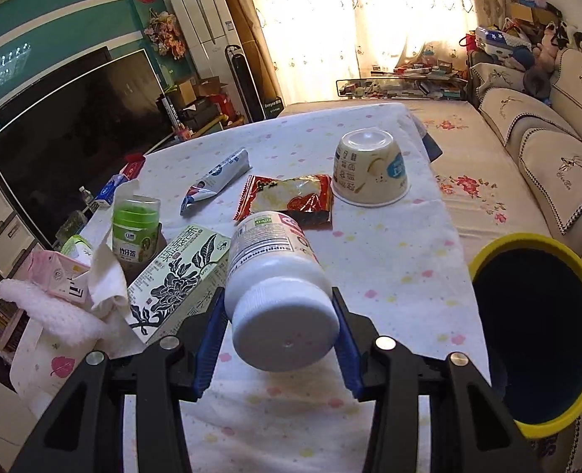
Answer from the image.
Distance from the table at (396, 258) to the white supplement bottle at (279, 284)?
13.9 cm

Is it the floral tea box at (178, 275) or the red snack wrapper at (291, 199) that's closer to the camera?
the floral tea box

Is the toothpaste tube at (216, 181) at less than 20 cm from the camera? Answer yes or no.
no

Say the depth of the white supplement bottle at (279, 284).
9.1 cm

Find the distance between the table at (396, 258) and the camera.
19.7 cm

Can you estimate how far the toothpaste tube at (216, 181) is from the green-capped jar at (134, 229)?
13.4 cm

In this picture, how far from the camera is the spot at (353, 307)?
17.8 cm

